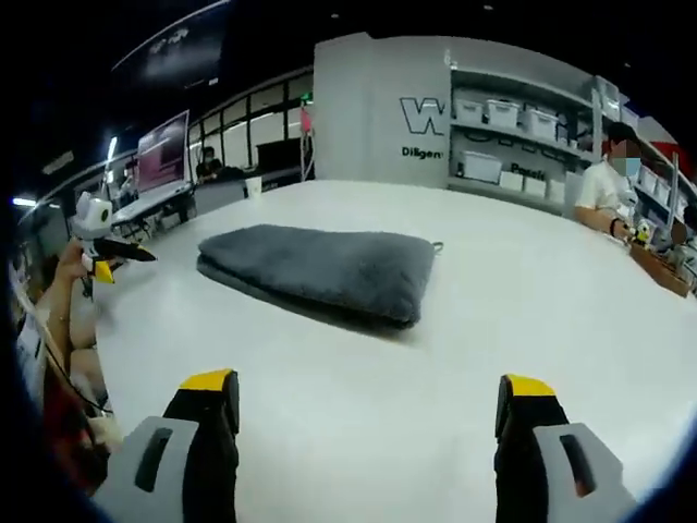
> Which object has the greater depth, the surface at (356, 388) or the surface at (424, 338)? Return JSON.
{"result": "surface at (424, 338)"}
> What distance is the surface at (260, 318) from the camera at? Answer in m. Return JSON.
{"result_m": 0.236}
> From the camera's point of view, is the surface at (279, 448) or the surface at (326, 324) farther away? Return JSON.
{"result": "surface at (326, 324)"}
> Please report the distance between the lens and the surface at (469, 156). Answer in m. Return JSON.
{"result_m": 1.839}
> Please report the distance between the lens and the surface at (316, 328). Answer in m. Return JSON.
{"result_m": 0.225}
